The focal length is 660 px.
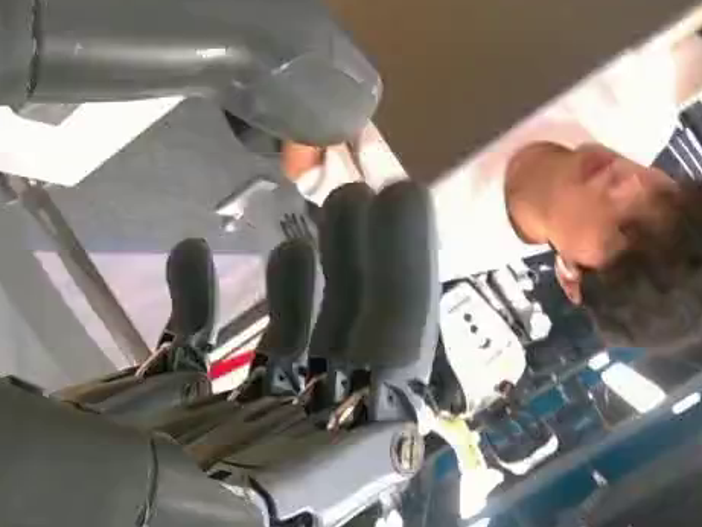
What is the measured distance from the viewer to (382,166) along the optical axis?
3.067ft

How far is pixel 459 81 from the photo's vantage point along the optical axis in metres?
0.349

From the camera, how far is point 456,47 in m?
0.354

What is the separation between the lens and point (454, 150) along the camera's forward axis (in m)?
0.341

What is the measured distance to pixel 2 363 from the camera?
1.305m

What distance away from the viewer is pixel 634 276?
69.0 centimetres

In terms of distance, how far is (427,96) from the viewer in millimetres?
353

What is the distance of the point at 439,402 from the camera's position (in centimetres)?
206.2

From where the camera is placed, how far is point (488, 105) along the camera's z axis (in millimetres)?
340
